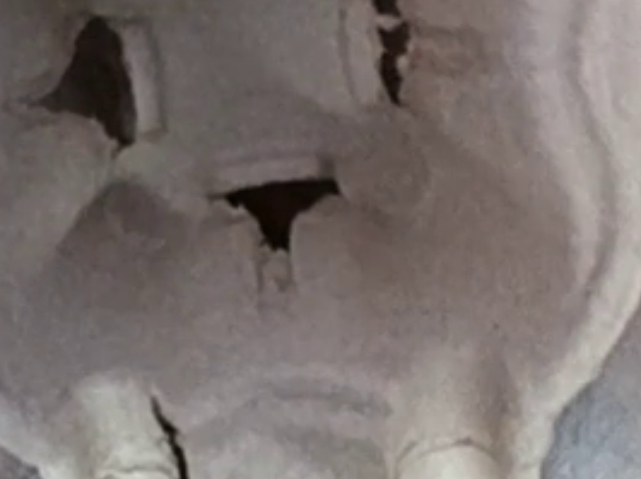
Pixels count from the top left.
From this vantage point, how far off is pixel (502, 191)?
11.1 centimeters
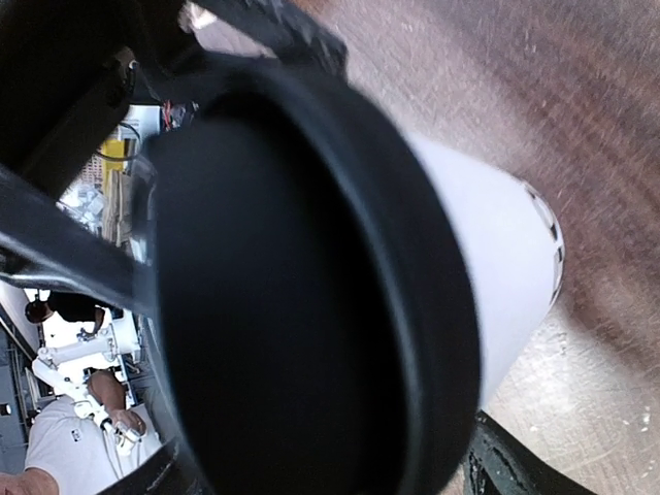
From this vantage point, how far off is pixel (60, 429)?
72.2 centimeters
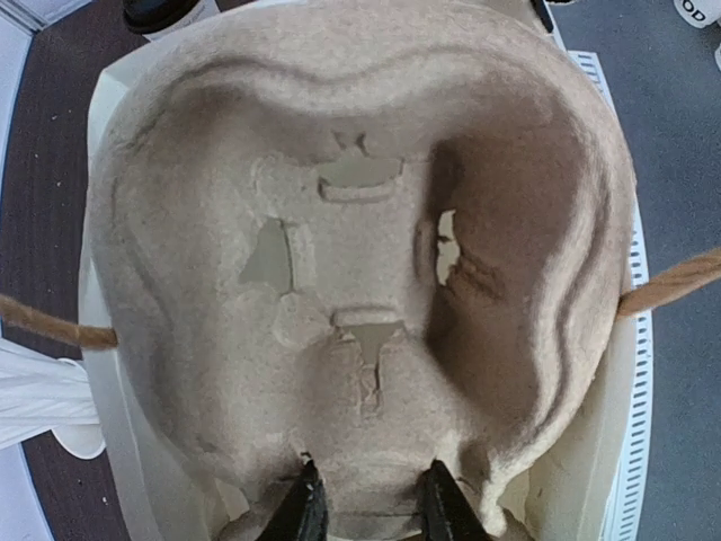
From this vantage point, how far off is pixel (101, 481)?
35.2 centimeters
